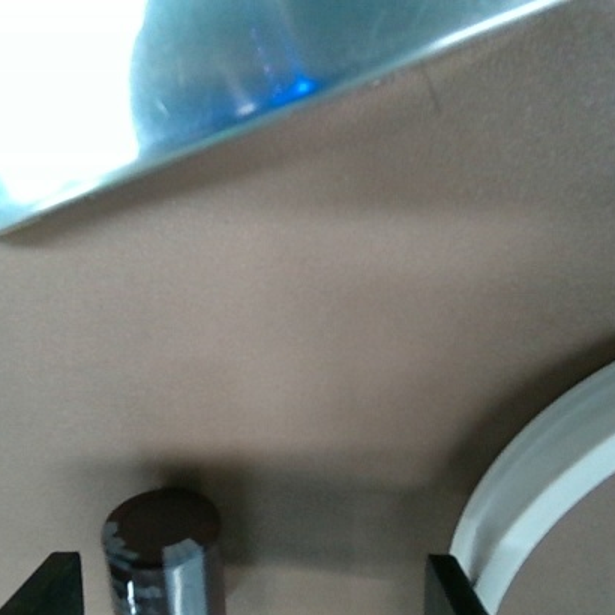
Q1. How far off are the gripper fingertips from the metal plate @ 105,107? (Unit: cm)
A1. About 12.9 centimeters straight-line.

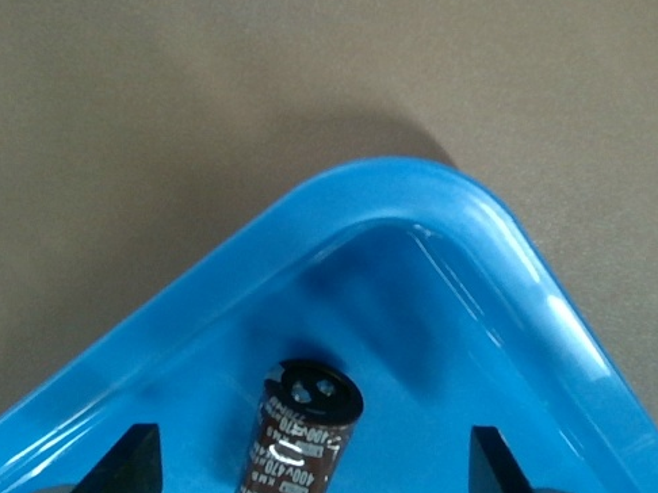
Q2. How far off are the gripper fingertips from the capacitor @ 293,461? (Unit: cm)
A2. About 2.2 centimeters straight-line.

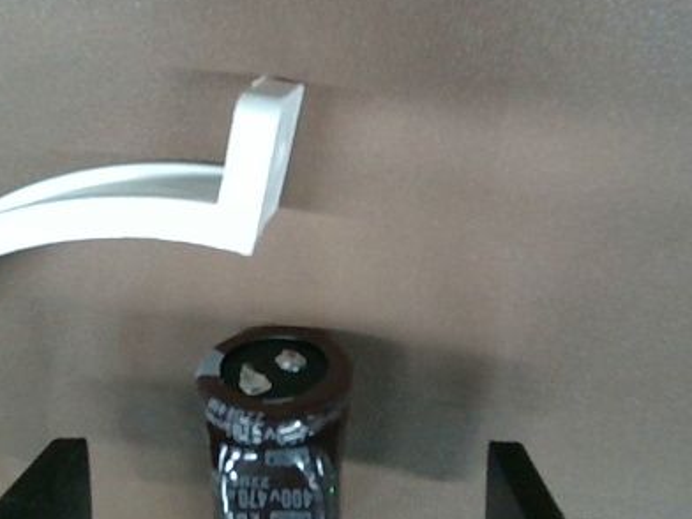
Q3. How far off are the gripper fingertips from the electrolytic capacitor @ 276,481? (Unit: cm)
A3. About 4.1 centimeters straight-line.

